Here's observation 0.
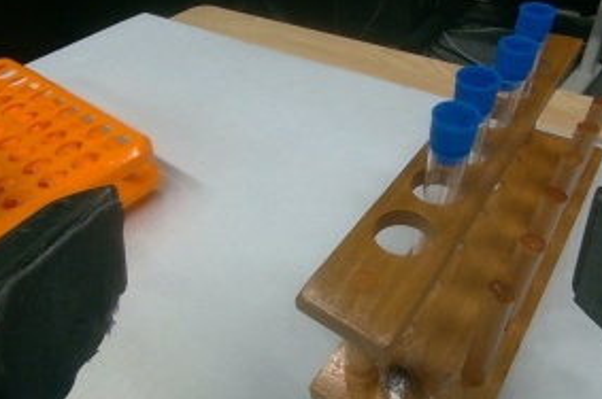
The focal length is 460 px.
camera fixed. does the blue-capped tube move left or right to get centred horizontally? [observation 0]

left

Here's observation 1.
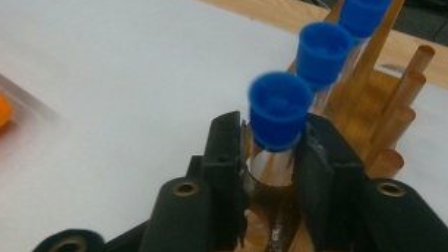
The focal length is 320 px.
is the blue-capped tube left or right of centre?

right

